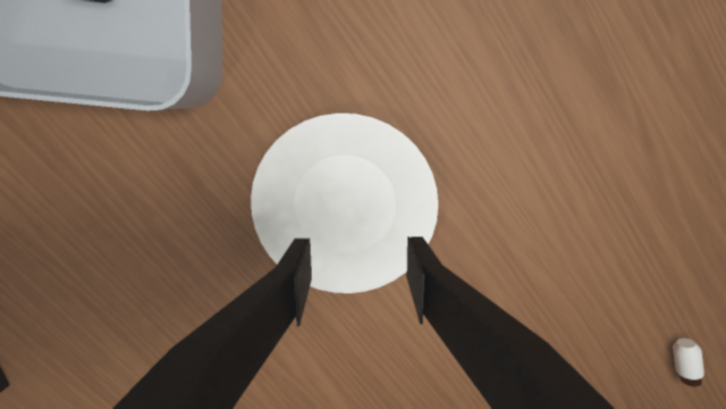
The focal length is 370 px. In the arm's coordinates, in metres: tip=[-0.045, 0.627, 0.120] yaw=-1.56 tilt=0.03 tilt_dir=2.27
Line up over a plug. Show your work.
Plug: pixel (689, 361)
Spot straight below the gripper: (362, 175)
Error right in the image ≈ 0.312 m
Error up in the image ≈ -0.182 m
Image right, in the arm's axes = (cos(yaw), sin(yaw)) = (cos(-1.56), sin(-1.56)) = (0.011, -1.000)
Image up, in the arm's axes = (-sin(yaw), cos(yaw)) = (1.000, 0.011)
Move = error right × image right + error up × image up = 0.312 × (0.011, -1.000) + (-0.182) × (1.000, 0.011) = (-0.179, -0.314) m
New position = tip + move = (-0.045, 0.627) + (-0.179, -0.314) = (-0.224, 0.313) m
Length of the move = √((-0.179)² + (-0.314)²) = 0.361 m
Lined up already (within 0.02 m)? 0.361 ≥ 0.02, so no
